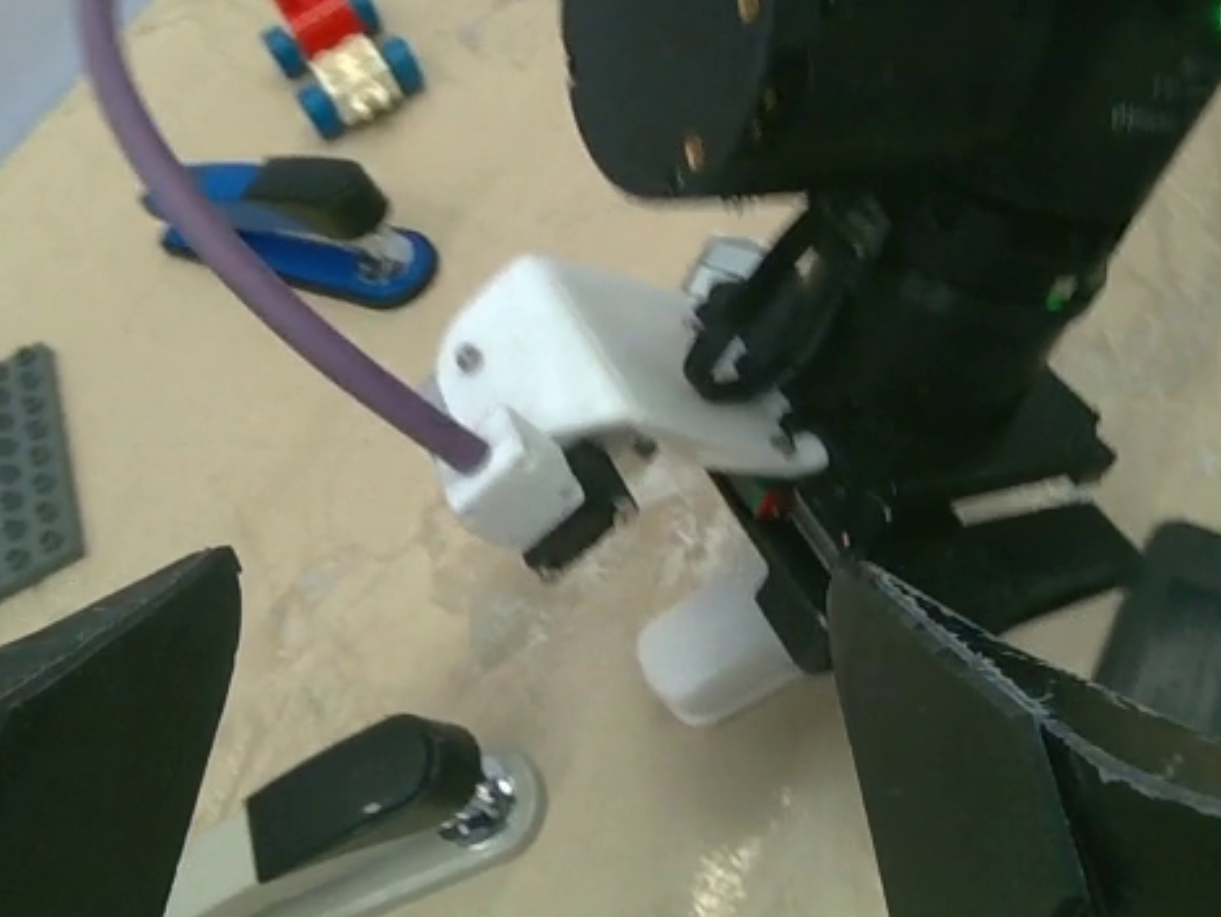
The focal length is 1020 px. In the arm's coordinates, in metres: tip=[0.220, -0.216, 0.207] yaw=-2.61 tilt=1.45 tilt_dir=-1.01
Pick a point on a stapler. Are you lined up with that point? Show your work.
Stapler: at (307, 211)
Spot straight below the gripper: (741, 851)
Offset right in the picture ≈ -0.144 m
Offset up in the picture ≈ 0.241 m
Picture right, in the arm's axes = (cos(yaw), sin(yaw)) = (cos(-2.61), sin(-2.61)) = (-0.862, -0.507)
Picture up, in the arm's axes = (-sin(yaw), cos(yaw)) = (0.507, -0.862)
Move = offset right · picture right + offset up · picture up = -0.144 · (-0.862, -0.507) + 0.241 · (0.507, -0.862) = (0.246, -0.135) m
Target = tip + move = (0.220, -0.216) + (0.246, -0.135) = (0.466, -0.351) m
Distance to move = √(0.246² + (-0.135)²) = 0.281 m
Lined up (within 0.02 m)? 0.281 ≥ 0.02, so no
